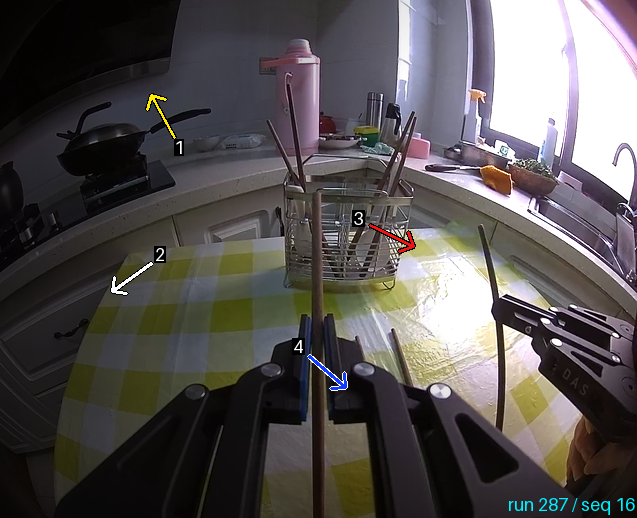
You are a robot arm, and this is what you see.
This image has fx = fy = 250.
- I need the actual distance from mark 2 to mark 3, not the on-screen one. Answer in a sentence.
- Going straight from mark 2 to mark 3 covers 579 mm.
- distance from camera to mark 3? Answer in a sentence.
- Mark 3 lies at roughly 464 mm from the camera.
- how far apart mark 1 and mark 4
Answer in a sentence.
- The distance separating mark 1 and mark 4 is roughly 1119 mm.
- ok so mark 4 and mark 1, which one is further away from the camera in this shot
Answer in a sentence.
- Of the pair mark 4 and mark 1, the one farther out is mark 1.
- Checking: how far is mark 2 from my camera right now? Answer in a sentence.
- The distance from the camera to mark 2 comes out to 320 mm.
